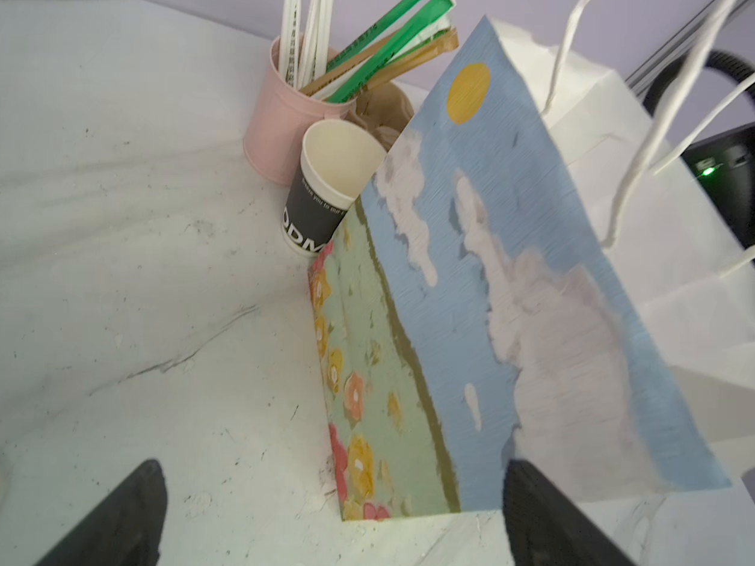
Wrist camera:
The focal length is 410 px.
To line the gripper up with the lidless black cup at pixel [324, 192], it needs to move 0.9 centimetres left.
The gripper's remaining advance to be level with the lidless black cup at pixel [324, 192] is 26.1 centimetres.
